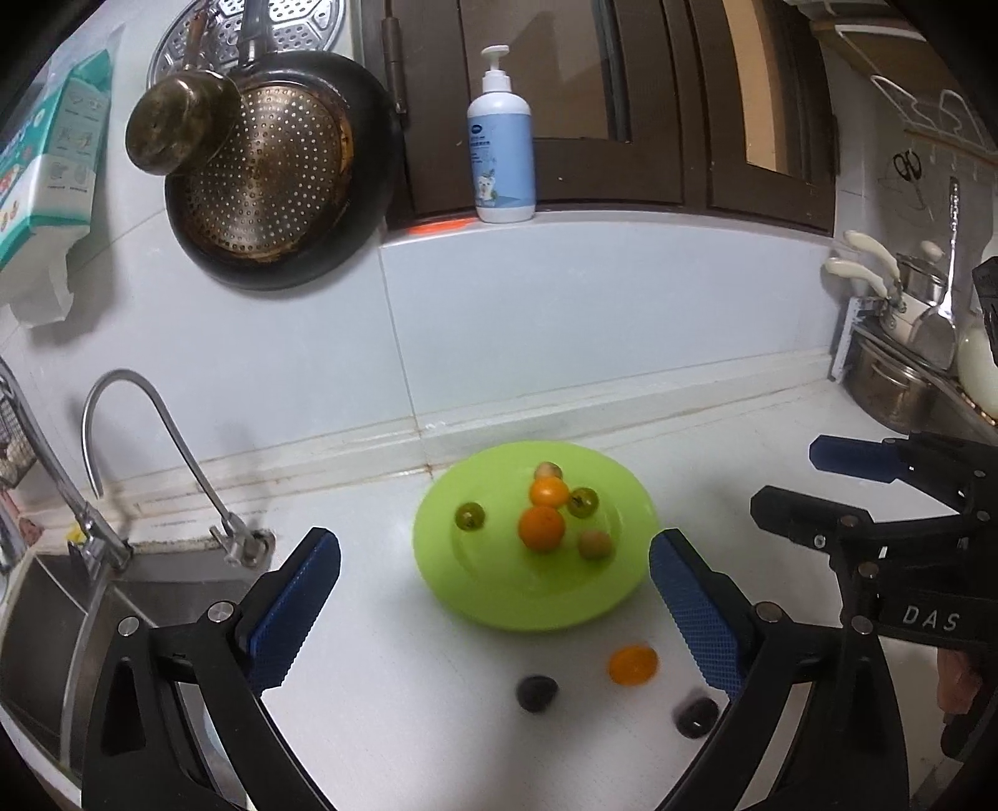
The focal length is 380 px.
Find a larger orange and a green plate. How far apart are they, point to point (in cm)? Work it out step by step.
Larger orange: pixel (542, 524), depth ≈ 31.0 cm
Green plate: pixel (483, 573), depth ≈ 30.9 cm
Offset in the image plane ≈ 6.5 cm
Depth offset = 31.0 - 30.9 = 0.1 cm
Straight-line distance = √(offset in the image plane² + depth offset²) = √(6.5² + 0.1²) = 6.5 cm
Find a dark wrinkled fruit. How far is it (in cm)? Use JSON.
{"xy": [535, 694], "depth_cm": 20.5}
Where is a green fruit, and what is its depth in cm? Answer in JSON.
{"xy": [584, 502], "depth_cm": 33.8}
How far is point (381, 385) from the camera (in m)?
0.39
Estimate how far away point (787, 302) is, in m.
0.42
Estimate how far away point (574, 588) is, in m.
0.29
